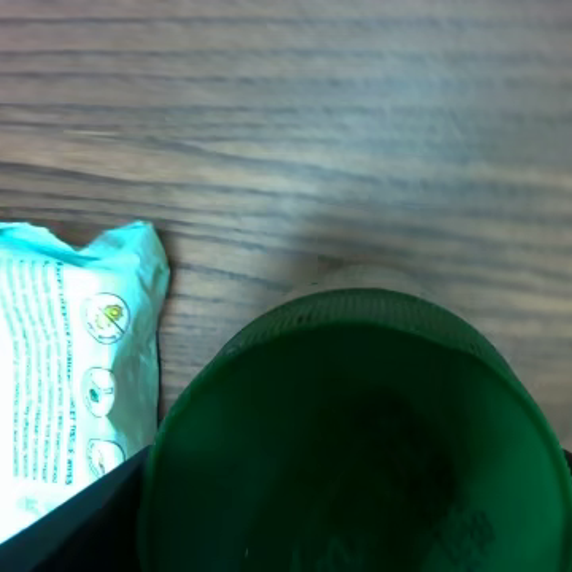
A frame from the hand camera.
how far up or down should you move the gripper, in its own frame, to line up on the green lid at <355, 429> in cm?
Up: 2.3 centimetres.

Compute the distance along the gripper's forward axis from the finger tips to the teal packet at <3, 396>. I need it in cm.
About 3.8 centimetres.

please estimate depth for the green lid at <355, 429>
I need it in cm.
About 7.1 centimetres.

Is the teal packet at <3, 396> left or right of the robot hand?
Left.

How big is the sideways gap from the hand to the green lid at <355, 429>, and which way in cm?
Left: 0.1 centimetres.

